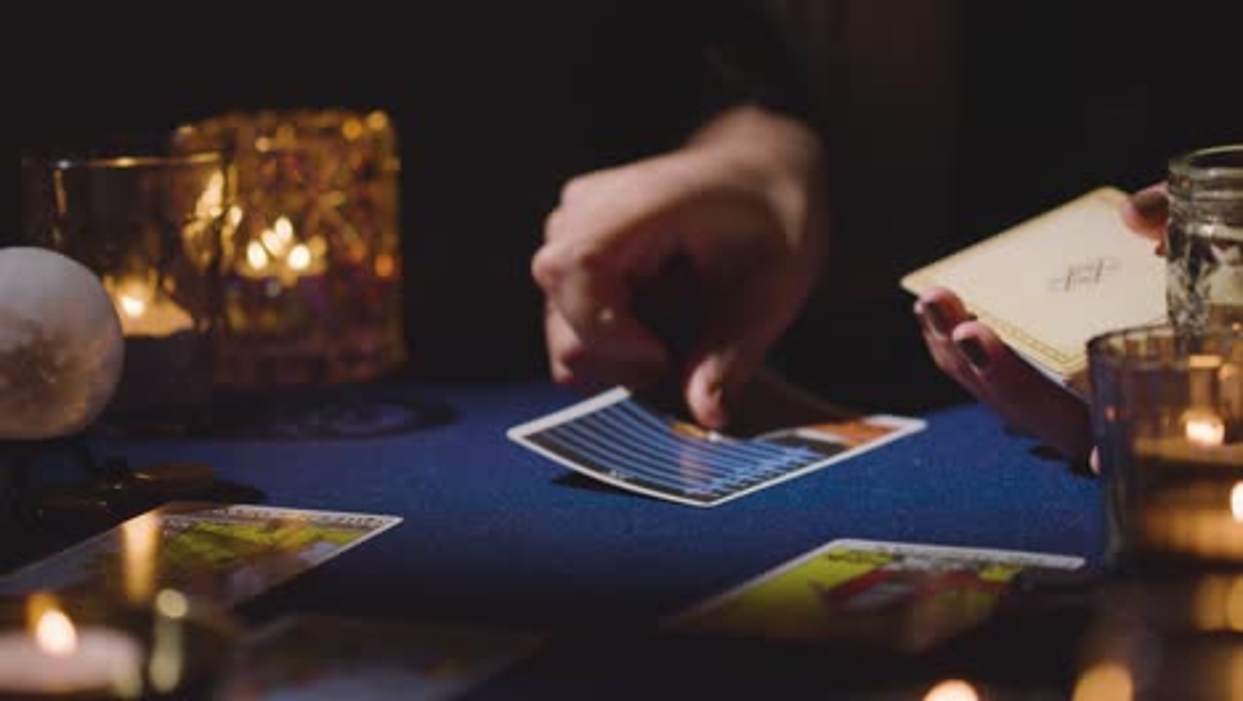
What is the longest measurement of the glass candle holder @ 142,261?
Around 0.100 m.

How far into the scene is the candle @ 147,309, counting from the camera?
Around 0.963 m.

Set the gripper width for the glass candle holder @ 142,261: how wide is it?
Around 0.067 m.

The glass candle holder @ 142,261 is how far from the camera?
Around 0.965 m.

